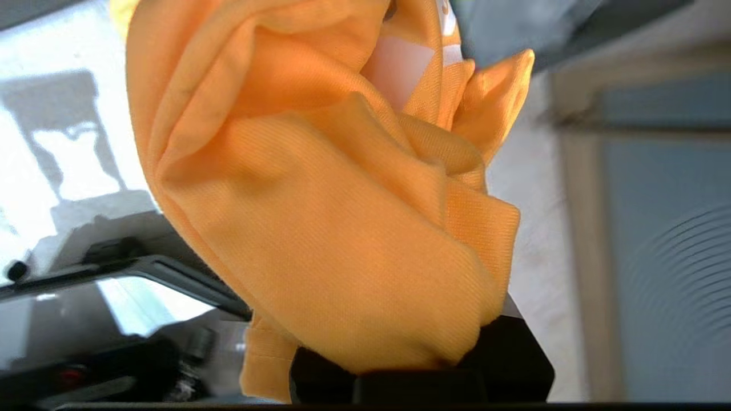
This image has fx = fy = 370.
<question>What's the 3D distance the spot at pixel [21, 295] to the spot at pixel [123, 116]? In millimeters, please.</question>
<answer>311 mm.</answer>
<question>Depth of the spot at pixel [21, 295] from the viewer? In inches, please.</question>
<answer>20.6 in.</answer>
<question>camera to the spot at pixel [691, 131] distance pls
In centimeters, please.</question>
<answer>49.9 cm.</answer>
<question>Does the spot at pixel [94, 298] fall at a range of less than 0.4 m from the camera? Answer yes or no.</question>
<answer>No.</answer>
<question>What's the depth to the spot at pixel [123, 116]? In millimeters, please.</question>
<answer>631 mm.</answer>
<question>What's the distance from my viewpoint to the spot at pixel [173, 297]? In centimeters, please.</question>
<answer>55.0 cm.</answer>
